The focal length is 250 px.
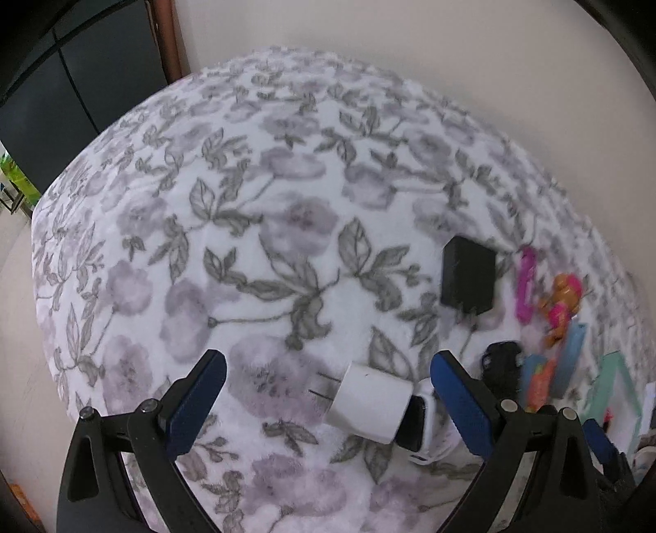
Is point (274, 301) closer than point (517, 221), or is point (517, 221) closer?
point (274, 301)

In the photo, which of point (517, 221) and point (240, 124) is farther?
point (240, 124)

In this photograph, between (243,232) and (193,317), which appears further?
(243,232)

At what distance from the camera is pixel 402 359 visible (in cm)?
16.5

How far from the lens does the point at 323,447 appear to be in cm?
14.0

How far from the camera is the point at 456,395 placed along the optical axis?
0.273ft

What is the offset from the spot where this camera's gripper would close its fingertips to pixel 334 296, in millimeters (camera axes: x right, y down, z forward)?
(6, -25, 49)

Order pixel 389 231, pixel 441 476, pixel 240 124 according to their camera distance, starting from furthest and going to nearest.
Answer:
pixel 240 124, pixel 389 231, pixel 441 476

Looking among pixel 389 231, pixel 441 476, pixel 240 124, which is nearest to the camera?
pixel 441 476

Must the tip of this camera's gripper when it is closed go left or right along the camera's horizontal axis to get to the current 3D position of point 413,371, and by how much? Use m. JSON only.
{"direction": "right", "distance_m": 0.061}

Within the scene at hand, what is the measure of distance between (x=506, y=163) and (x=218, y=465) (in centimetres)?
46.2

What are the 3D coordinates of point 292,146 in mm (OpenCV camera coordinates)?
(-37, -145, 240)

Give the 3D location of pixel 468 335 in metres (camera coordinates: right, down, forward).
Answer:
(0.111, 0.042, 0.173)

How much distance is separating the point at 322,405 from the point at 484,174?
0.996 feet

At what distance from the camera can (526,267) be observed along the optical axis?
0.618ft

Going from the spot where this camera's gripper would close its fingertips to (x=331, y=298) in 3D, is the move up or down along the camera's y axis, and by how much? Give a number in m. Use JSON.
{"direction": "up", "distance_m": 0.023}

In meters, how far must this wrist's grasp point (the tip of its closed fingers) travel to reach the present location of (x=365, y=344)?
0.047

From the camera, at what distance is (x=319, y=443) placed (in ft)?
0.464

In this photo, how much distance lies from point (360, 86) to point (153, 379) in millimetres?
454

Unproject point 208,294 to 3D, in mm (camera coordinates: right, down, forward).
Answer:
(-89, 9, 175)

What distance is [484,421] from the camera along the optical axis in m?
0.060

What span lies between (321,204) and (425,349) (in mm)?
144

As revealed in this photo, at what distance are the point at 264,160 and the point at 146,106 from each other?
1.193 ft

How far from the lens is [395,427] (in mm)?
124

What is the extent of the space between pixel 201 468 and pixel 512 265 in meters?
0.318

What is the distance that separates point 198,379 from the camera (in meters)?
0.083

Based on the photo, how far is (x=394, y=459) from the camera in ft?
0.453
